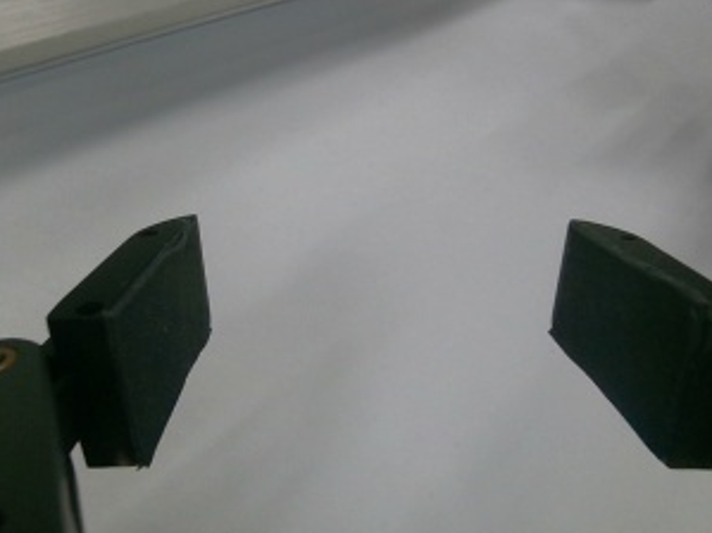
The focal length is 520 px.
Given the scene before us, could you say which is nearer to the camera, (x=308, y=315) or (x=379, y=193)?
(x=308, y=315)

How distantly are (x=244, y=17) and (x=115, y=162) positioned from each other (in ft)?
0.35

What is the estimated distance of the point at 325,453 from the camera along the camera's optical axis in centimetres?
16.0

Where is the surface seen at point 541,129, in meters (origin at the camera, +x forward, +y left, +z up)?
(0.266, -0.095, 0.070)

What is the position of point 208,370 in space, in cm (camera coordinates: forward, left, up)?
(16.3, 4.7, -3.3)

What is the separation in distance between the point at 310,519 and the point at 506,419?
7.6 cm

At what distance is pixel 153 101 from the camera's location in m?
0.21

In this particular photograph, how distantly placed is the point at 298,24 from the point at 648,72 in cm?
21.9

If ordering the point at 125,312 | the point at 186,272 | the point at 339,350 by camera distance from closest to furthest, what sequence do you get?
the point at 125,312 → the point at 186,272 → the point at 339,350

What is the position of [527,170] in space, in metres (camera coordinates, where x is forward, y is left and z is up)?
(0.249, -0.082, 0.046)

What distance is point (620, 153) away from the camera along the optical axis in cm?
27.4

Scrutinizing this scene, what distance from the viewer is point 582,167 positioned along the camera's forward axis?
0.26 meters

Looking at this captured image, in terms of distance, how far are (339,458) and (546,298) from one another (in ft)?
0.36

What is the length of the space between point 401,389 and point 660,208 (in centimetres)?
17.6

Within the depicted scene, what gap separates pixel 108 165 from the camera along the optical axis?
0.622 ft

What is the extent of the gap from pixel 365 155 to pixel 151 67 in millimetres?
99

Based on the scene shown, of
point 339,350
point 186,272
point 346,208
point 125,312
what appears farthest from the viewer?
point 346,208

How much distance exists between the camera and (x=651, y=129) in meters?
0.29

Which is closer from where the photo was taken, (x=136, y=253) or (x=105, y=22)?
(x=136, y=253)

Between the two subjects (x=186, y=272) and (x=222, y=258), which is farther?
(x=222, y=258)

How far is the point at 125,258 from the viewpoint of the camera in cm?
8.7

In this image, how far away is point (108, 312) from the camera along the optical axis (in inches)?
2.77

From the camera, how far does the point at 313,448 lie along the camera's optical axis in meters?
0.16
